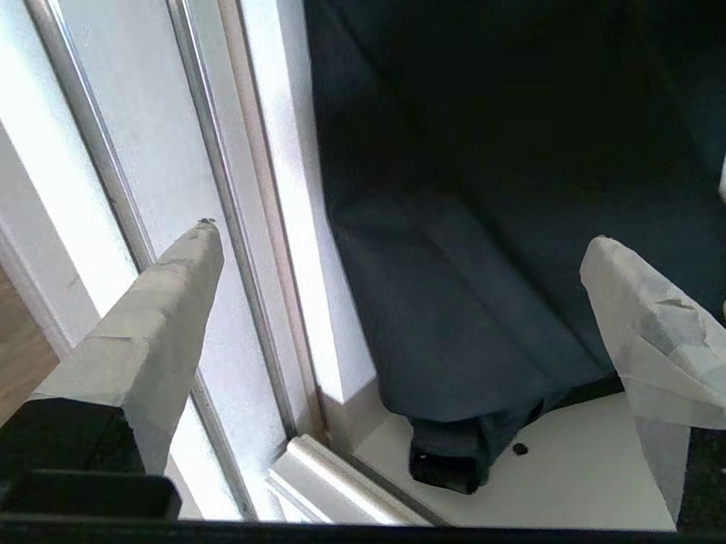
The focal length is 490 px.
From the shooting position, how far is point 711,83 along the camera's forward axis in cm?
28.4

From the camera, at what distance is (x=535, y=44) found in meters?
0.197

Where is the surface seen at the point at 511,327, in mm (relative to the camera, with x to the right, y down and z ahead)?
(66, 25, 217)

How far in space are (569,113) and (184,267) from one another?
0.178m

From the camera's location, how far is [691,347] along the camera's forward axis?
0.273 feet

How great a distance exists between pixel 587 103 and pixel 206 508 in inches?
10.54

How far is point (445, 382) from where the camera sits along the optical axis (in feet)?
0.752

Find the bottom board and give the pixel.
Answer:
(591,469)

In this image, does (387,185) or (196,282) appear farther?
(387,185)

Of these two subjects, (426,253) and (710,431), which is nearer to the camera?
(710,431)

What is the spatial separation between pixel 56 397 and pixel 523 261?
18.6 centimetres

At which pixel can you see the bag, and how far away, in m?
(478, 302), 0.216 m

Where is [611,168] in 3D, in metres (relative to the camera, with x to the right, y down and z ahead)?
(0.112, -0.047, 0.219)

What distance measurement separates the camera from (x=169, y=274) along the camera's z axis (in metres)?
0.102

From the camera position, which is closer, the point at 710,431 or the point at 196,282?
the point at 710,431

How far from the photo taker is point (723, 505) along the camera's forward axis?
0.231ft

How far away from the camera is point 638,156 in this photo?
0.718ft

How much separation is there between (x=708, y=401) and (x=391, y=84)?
0.493 feet

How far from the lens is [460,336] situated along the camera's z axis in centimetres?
22.1
